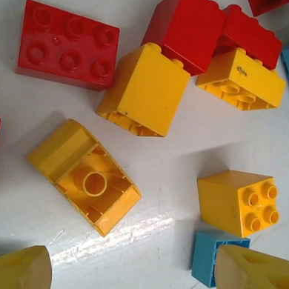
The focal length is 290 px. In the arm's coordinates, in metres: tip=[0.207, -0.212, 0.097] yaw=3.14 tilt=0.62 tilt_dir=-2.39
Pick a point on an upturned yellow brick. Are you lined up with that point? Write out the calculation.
Upturned yellow brick: at (92, 181)
Going straight down, the gripper lands at: (66, 209)
Gap right in the image ≈ 0.009 m
Gap up in the image ≈ 0.017 m
Image right, in the arm's axes = (cos(yaw), sin(yaw)) = (cos(3.14), sin(3.14)) = (-1.000, 0.002)
Image up, in the arm's axes = (-sin(yaw), cos(yaw)) = (-0.002, -1.000)
Move = gap right · image right + gap up · image up = 0.009 · (-1.000, 0.002) + 0.017 · (-0.002, -1.000) = (-0.009, -0.017) m
New position = tip + move = (0.207, -0.212) + (-0.009, -0.017) = (0.198, -0.229) m
Distance to move = √((-0.009)² + (-0.017)²) = 0.019 m
Lined up (within 0.02 m)? 0.019 < 0.02, so yes
